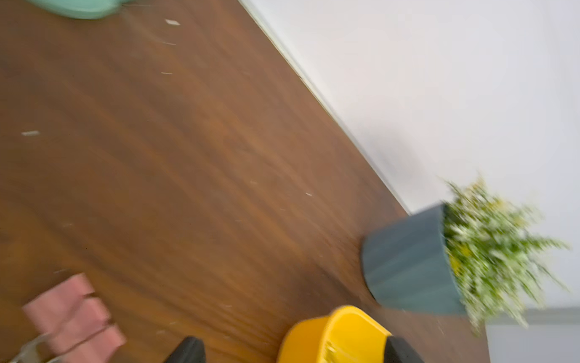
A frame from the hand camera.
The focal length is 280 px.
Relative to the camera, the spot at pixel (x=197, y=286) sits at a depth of 239 millimeters.
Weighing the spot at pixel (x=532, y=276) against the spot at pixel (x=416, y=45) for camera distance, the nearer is the spot at pixel (x=532, y=276).
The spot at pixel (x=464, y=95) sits 433 millimeters from the camera.
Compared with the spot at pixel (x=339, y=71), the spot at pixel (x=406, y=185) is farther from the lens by 120 millimeters.
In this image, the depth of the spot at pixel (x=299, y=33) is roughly 435 millimeters.
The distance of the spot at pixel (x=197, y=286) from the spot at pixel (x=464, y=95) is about 446 millimeters.
